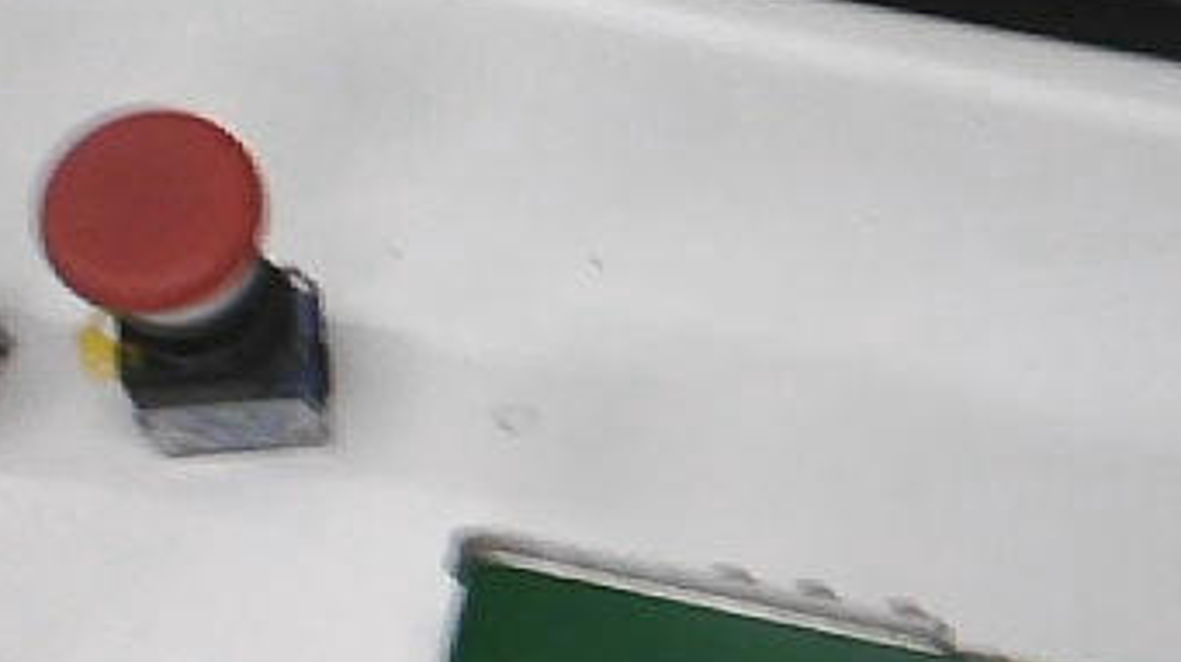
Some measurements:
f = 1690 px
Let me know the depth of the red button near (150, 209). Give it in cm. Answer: 29 cm.
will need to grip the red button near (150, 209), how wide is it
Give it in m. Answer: 0.04 m.
